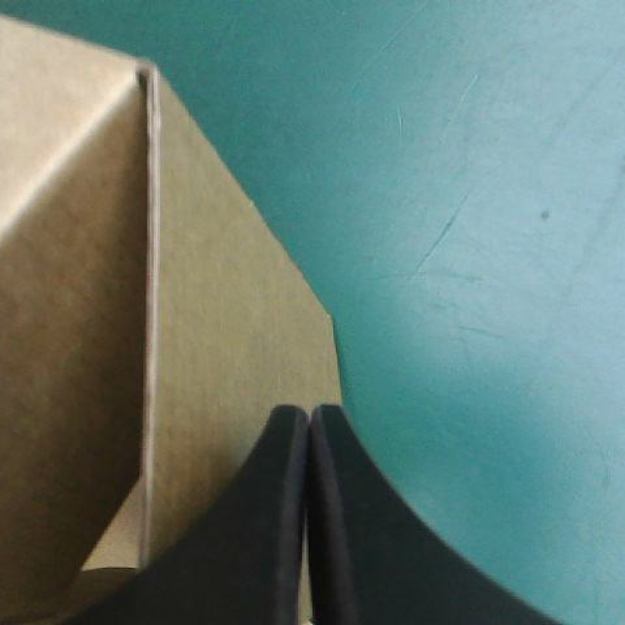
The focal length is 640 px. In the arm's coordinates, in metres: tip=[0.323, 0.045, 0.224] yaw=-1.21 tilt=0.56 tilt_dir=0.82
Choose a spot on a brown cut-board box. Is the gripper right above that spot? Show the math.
Brown cut-board box: pixel (103, 322)
Where the gripper would land: (399, 409)
Gap right in the image ≈ -0.036 m
Gap up in the image ≈ 0.023 m
Image right, in the arm's axes = (cos(yaw), sin(yaw)) = (cos(-1.21), sin(-1.21)) = (0.353, -0.936)
Image up, in the arm's axes = (-sin(yaw), cos(yaw)) = (0.936, 0.353)
Move = gap right * image right + gap up * image up = -0.036 * (0.353, -0.936) + 0.023 * (0.936, 0.353) = (0.009, 0.042) m
Target = tip + move = (0.323, 0.045) + (0.009, 0.042) = (0.332, 0.087) m
Length of the move = sqrt(0.009^2 + 0.042^2) = 0.043 m
Lined up (within 0.02 m)? 0.043 >= 0.02, so no
